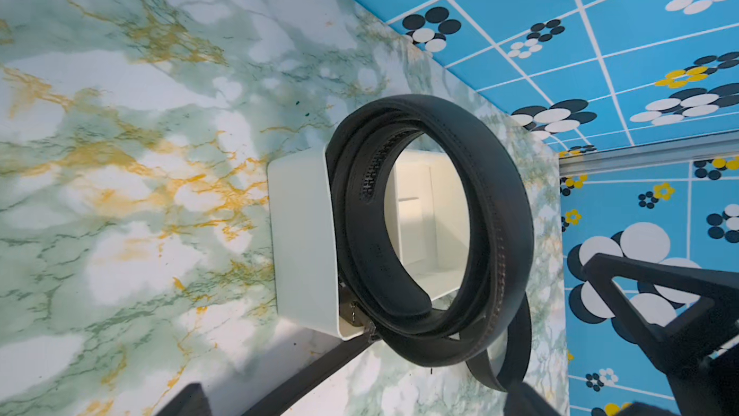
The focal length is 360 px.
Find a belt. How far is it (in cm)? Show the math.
Position in the image: (437, 337)
Opposite edges: (421, 95), (444, 365)
Size in the image = sqrt((444 - 421)^2 + (365 - 95)^2) = 271 px
True size ≈ 14.0 cm
Depth = focal length * true size / size in the image = 360 * 14.0 / 271 = 18.6 cm
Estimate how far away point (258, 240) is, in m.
0.265
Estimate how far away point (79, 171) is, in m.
0.192
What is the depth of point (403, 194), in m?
0.394
